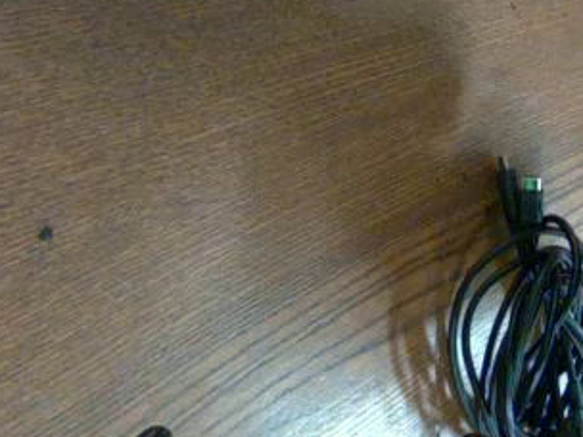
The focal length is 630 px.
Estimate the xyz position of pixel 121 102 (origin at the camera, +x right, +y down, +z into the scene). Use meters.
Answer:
(-0.050, -0.035, 0.191)

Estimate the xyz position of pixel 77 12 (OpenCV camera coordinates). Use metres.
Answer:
(-0.061, -0.059, 0.185)

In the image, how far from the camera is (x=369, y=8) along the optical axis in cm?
24.2

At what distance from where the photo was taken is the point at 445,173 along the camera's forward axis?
264 millimetres

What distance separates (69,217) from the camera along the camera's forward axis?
7.20 inches

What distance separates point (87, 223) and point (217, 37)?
7.4 centimetres

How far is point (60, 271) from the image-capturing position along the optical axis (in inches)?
7.13

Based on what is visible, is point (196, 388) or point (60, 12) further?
point (196, 388)

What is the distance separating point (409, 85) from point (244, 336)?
121 millimetres

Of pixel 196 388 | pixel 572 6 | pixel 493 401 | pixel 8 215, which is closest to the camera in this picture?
pixel 8 215

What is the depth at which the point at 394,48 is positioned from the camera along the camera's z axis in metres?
0.25

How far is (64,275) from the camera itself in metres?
0.18

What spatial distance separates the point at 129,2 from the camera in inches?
7.59

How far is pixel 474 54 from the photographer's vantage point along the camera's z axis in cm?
27.4

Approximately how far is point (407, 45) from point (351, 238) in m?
0.08

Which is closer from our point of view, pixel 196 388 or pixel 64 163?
pixel 64 163

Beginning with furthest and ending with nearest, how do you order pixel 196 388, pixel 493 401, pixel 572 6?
1. pixel 572 6
2. pixel 493 401
3. pixel 196 388

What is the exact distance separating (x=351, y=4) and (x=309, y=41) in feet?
0.09

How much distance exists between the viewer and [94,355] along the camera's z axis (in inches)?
7.31

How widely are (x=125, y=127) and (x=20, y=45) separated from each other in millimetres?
35

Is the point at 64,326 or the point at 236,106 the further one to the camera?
the point at 236,106

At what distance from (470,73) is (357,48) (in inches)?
2.49

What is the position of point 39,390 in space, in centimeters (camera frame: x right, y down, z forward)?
(-7.1, 4.8, 17.7)
